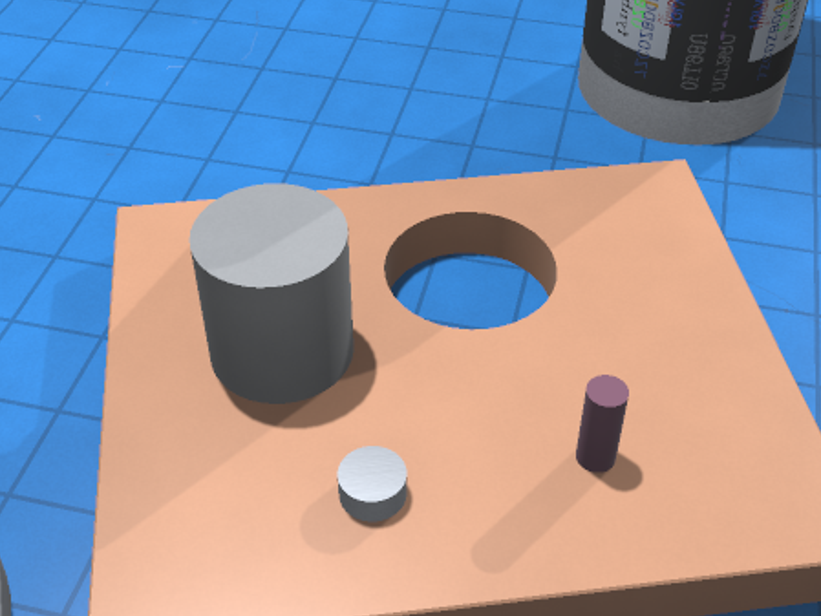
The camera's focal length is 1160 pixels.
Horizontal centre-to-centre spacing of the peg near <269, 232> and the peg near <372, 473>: 4.5 cm
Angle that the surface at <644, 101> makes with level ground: 89°
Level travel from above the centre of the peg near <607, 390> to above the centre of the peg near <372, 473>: 4.7 cm
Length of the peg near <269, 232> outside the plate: 3.5 cm
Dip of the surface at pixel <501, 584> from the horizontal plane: 0°
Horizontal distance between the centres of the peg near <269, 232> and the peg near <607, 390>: 7.4 cm
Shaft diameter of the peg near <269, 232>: 3.2 cm
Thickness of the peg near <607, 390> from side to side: 0.8 cm
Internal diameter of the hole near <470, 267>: 4.2 cm
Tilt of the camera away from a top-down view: 45°
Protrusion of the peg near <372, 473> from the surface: 0.7 cm
